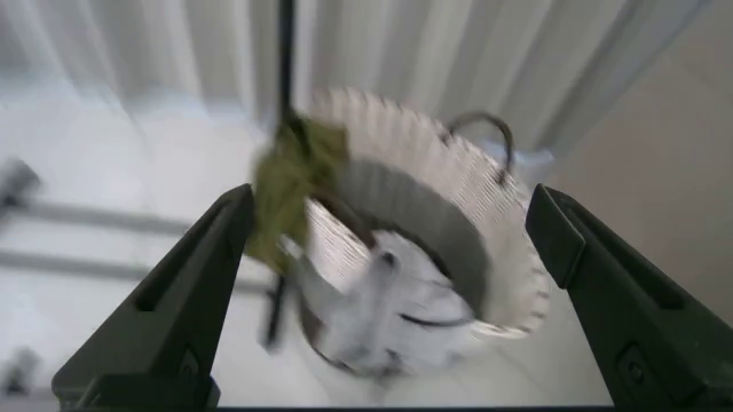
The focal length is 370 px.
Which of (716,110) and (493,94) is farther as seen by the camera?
(493,94)

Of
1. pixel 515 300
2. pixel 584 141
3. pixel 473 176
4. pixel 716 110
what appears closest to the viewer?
pixel 515 300

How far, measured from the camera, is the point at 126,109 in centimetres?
121.0

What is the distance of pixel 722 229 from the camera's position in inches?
29.35

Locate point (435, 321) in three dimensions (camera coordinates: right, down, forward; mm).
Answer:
(86, 136, 433)

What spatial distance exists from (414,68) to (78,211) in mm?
1031

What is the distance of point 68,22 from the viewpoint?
1.081 meters

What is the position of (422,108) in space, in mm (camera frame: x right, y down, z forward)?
(204, -330, 1263)

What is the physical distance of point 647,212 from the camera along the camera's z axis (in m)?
0.905

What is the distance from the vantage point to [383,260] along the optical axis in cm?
39.8

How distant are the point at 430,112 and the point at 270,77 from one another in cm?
53.0

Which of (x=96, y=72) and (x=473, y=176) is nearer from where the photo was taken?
(x=473, y=176)

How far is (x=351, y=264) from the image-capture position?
504 millimetres

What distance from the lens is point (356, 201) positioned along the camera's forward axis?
2.892ft

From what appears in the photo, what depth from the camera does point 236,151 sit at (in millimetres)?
1185

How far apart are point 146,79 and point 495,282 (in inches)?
48.33

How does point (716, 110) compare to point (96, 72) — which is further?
point (96, 72)

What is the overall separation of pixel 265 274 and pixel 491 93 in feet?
2.916

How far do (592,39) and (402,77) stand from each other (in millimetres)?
582

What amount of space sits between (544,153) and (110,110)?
1.549 meters

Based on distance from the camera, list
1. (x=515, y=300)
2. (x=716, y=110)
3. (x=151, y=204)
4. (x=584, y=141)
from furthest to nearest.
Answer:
1. (x=584, y=141)
2. (x=151, y=204)
3. (x=716, y=110)
4. (x=515, y=300)

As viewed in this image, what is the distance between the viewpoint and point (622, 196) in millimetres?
984

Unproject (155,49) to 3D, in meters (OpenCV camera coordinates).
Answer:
(-0.648, -0.487, 1.153)
